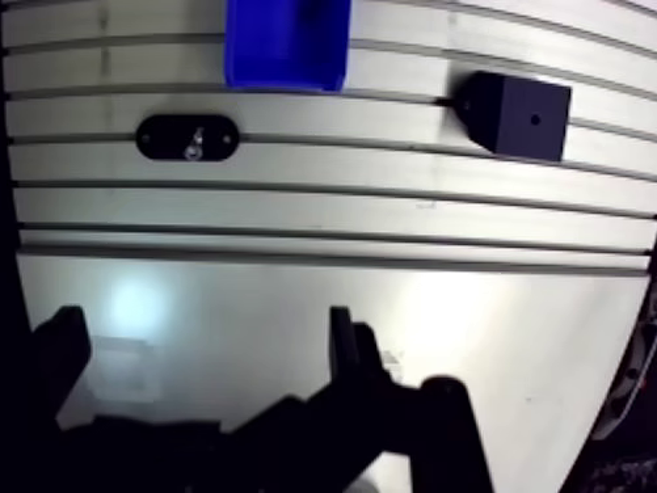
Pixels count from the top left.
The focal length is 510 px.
Input: How far off is the spot at <457, 350> from whoever took this picture?
1) 0.59 meters
2) 1.03 meters
Output: 1
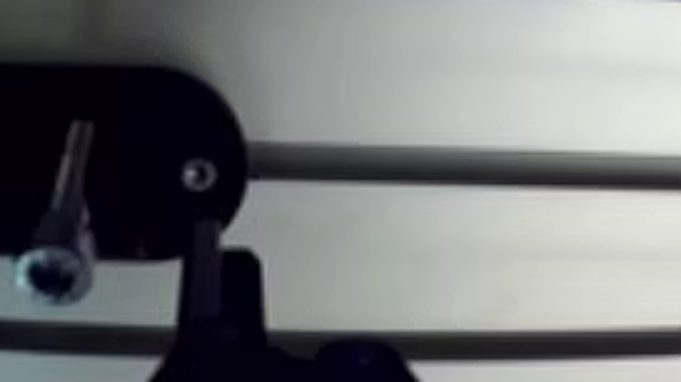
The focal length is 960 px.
Input: How far off is the spot at <407, 123> from whoever took this picture?
1) 0.23 meters
2) 0.13 meters
3) 0.08 meters
Output: 1
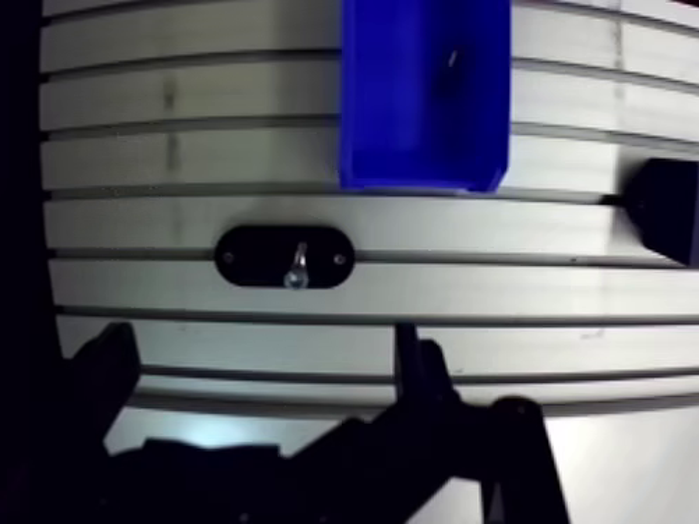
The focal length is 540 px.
Input: How far off is the spot at <249, 342> from whoever took this picture?
1) 0.42 meters
2) 0.81 meters
Output: 1
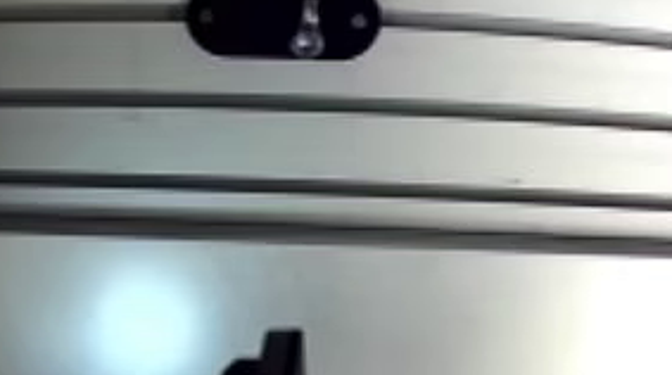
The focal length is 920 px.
Input: How far off is the spot at <647, 340> from whoever took this picture?
1) 0.78 meters
2) 0.39 meters
3) 0.55 meters
Output: 3
